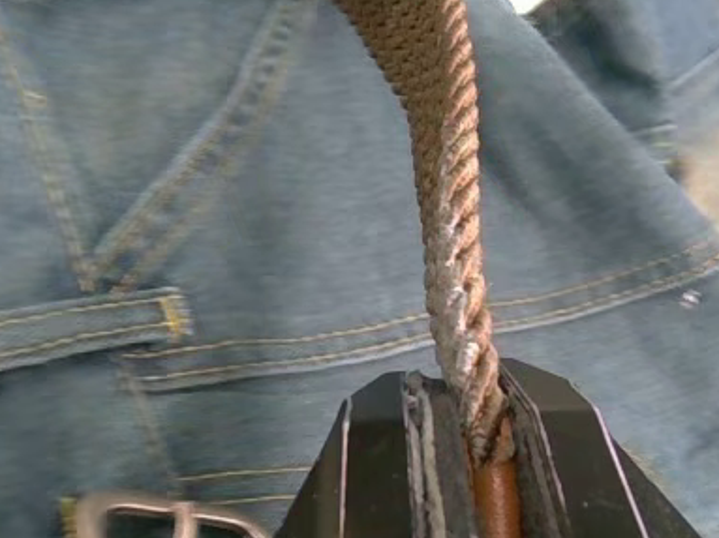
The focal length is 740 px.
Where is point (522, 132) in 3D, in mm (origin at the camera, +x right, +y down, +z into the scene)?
(59, -49, 269)

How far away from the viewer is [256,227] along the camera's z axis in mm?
211

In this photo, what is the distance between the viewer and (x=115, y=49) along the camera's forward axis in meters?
0.224

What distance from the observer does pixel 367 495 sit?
0.063 meters

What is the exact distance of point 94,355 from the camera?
0.592 feet

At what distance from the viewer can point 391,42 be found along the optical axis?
0.363 ft

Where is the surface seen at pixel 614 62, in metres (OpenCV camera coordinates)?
(0.108, -0.087, 0.313)

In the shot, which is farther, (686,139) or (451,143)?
(686,139)

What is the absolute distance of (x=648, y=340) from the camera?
0.799 feet

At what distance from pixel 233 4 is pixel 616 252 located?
0.154m

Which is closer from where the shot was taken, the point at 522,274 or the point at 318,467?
the point at 318,467

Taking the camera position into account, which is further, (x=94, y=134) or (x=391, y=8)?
(x=94, y=134)

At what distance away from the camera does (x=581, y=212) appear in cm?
26.1

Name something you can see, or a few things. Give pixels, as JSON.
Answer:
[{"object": "braided belt", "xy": [427, 94]}]

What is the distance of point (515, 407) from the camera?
0.249ft

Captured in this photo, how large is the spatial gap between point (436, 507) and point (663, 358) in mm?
203

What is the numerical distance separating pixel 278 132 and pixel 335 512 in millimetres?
181

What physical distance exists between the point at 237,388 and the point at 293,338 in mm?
21
